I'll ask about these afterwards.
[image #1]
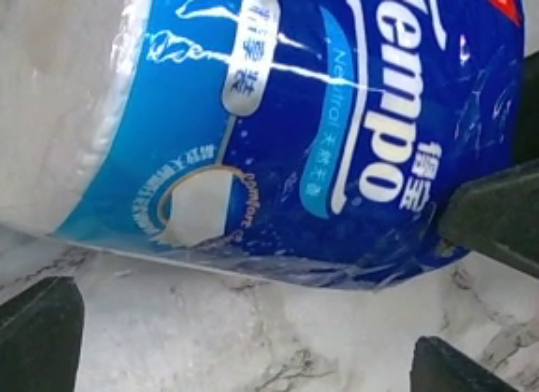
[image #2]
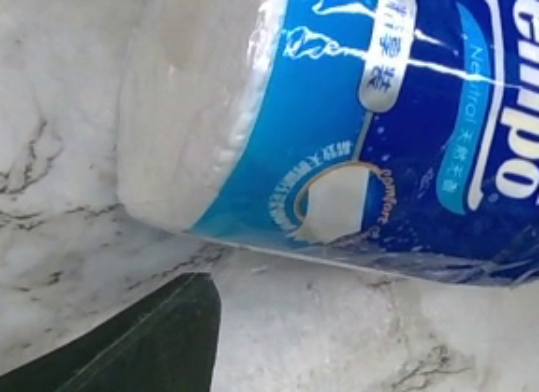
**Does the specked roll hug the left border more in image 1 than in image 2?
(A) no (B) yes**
(B)

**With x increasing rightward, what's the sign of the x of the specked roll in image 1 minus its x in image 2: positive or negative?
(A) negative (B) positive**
(A)

